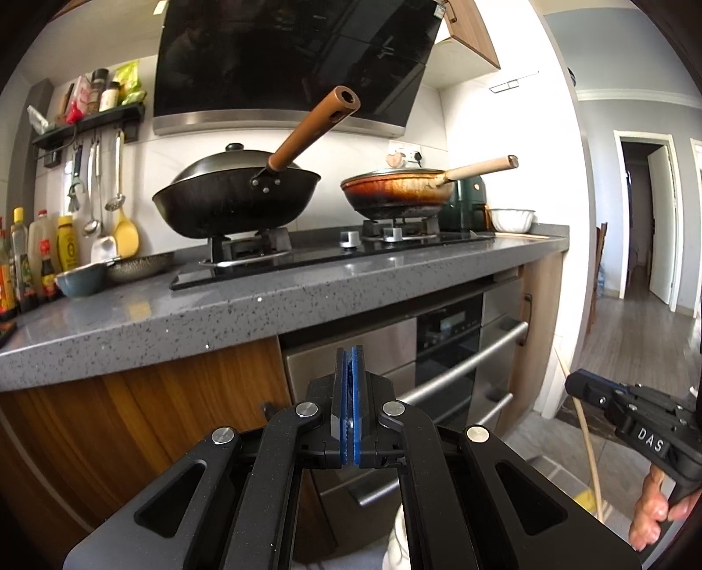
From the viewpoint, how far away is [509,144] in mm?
864

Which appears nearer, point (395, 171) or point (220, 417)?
point (220, 417)

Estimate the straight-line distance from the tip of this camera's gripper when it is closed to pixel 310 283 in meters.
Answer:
0.15

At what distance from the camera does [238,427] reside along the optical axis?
276mm

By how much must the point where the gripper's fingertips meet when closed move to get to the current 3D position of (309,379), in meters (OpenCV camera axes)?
(-0.051, 0.075, 0.186)

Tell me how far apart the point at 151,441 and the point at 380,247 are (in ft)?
1.48

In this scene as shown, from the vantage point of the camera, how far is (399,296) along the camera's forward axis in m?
0.33

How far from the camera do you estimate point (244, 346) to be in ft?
0.88

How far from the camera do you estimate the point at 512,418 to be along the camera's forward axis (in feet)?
2.59

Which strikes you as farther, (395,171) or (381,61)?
(381,61)

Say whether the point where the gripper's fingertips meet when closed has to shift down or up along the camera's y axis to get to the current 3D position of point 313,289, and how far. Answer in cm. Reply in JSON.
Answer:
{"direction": "up", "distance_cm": 3.5}

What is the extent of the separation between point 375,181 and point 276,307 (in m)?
0.45

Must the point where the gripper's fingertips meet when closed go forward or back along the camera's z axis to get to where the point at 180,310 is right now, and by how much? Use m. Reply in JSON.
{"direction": "forward", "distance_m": 0.077}

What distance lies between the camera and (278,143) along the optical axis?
765 mm

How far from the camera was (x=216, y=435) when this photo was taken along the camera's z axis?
6.5 cm

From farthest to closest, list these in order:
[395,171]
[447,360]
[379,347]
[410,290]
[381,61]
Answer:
[381,61] > [395,171] > [447,360] > [379,347] > [410,290]

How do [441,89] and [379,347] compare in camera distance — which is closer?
[379,347]

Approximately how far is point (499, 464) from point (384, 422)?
3.9cm

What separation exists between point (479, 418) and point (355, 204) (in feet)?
2.09

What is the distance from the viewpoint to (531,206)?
0.87 meters

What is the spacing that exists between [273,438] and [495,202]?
3.997 feet

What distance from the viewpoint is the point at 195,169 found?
374mm

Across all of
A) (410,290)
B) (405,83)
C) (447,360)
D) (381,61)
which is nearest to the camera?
(410,290)

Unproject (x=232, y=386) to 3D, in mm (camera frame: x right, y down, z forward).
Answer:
(-132, 107, 266)

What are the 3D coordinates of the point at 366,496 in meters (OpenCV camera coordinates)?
(0.028, 0.370, 0.380)

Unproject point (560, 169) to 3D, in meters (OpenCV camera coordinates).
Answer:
(0.780, -0.446, 0.703)

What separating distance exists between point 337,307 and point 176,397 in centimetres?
20.9
